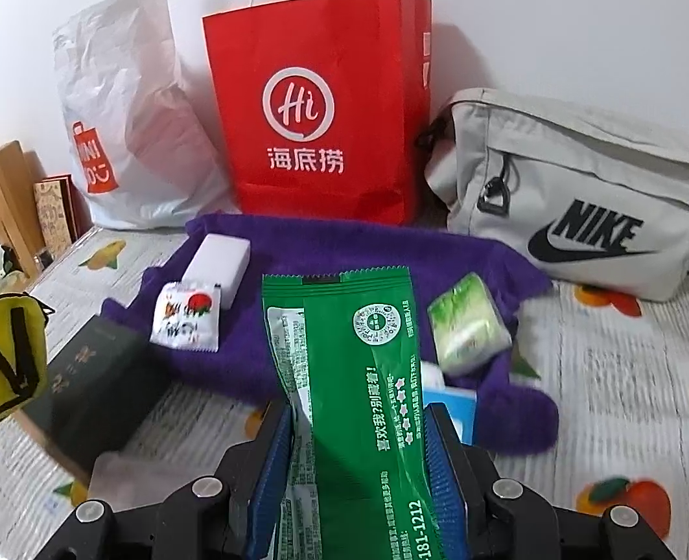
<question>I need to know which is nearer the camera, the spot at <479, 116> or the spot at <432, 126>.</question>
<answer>The spot at <479, 116>, by the look of it.</answer>
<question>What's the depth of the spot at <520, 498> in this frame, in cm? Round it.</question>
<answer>Roughly 7 cm.</answer>
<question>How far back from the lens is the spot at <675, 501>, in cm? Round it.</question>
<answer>I'd say 18 cm.</answer>
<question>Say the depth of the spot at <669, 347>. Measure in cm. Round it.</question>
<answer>30 cm from the camera.</answer>
